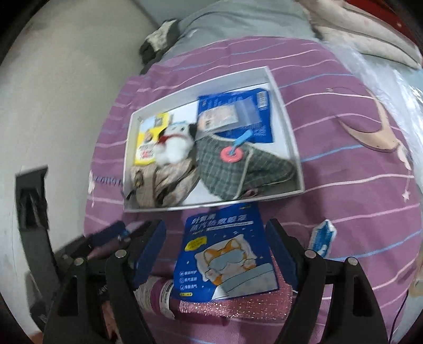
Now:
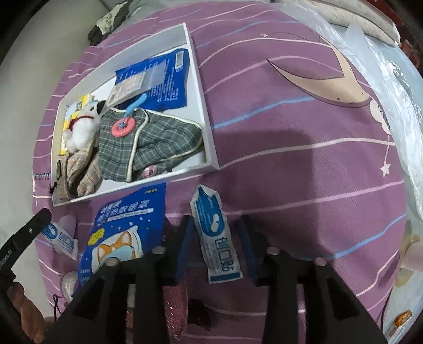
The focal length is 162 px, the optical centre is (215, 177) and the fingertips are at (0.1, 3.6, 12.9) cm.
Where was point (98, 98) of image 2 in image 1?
[183, 119]
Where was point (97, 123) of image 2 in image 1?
[190, 143]
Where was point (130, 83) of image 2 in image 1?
[223, 114]
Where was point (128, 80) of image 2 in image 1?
[217, 109]
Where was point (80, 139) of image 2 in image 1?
[175, 156]
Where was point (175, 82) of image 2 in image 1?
[262, 119]
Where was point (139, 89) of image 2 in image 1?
[238, 122]
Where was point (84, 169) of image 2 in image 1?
[176, 182]
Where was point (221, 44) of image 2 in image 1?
[297, 92]
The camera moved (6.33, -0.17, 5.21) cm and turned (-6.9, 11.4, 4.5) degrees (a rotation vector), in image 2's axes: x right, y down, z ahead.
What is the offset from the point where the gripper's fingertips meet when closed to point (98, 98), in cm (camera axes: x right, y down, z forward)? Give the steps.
In image 1: (183, 119)
Lens distortion: too large to triangulate
Estimated depth ≈ 18.8 cm
Right of the camera ≈ -18.9 cm
Down from the camera ≈ -12.7 cm
Offset = (right, down, depth) − fingertips = (-18.9, -12.7, 18.8) − (0.1, 3.6, 12.9) = (-19.0, -16.3, 5.9) cm
Is that point where the fingertips would close? no
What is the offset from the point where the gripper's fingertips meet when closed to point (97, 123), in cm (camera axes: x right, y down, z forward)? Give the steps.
In image 1: (190, 143)
Lens distortion: too large to triangulate
Estimated depth ≈ 15.1 cm
Right of the camera ≈ -14.4 cm
Down from the camera ≈ -6.6 cm
Offset = (right, down, depth) − fingertips = (-14.4, -6.6, 15.1) − (0.1, 3.6, 12.9) = (-14.5, -10.2, 2.2) cm
Is that point where the fingertips would close? no
